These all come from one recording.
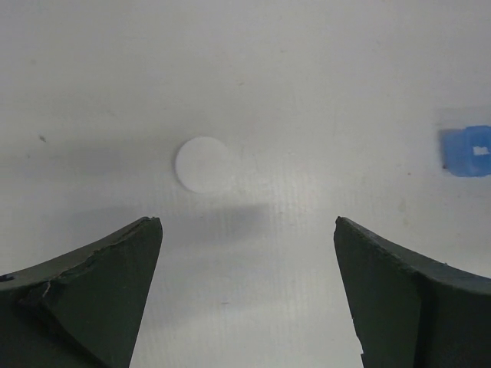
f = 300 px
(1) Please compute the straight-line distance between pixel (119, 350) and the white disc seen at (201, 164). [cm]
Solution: Approx. 12.9 cm
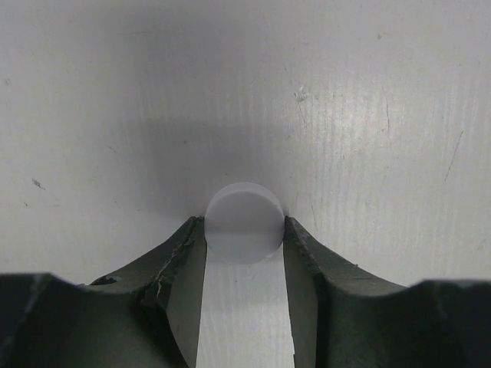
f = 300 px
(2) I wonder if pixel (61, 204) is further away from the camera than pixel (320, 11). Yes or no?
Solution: Yes
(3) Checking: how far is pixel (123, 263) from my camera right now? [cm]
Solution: Approx. 16.0 cm
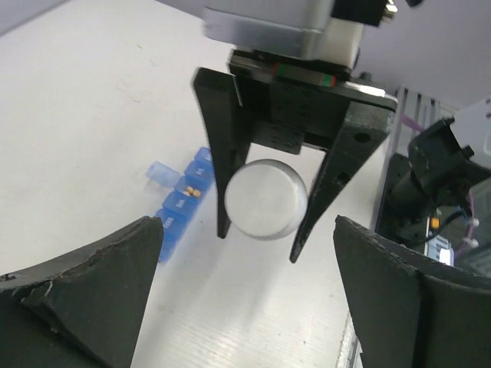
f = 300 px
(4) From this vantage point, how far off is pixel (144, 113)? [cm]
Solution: Approx. 48.4 cm
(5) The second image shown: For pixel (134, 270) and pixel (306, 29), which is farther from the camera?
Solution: Pixel (306, 29)
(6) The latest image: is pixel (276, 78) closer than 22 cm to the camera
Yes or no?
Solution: Yes
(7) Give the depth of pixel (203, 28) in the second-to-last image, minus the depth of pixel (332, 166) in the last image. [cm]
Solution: -3.8 cm
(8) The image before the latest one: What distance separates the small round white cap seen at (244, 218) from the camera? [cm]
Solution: Approx. 13.8 cm
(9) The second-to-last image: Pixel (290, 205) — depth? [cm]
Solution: Approx. 14.9 cm
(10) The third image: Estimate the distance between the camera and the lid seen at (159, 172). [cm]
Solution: Approx. 40.2 cm
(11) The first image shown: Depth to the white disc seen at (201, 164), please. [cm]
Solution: Approx. 21.0 cm
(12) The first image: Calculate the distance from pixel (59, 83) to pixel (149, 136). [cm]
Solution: Approx. 6.4 cm
